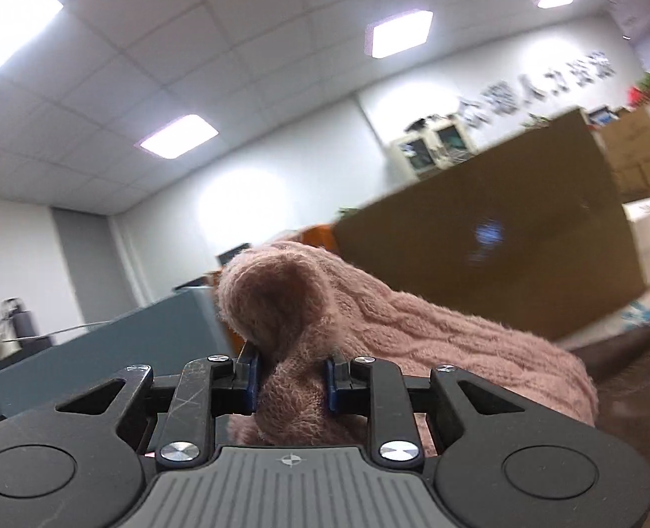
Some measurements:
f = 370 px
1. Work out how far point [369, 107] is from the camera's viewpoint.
12.3 ft.
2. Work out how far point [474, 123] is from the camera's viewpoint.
11.9 ft.
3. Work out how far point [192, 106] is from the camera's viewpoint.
9.2 ft.
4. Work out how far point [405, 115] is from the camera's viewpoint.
12.2 ft.
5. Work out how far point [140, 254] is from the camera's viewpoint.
13.4 ft.
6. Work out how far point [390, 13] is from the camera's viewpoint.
8.4 ft.
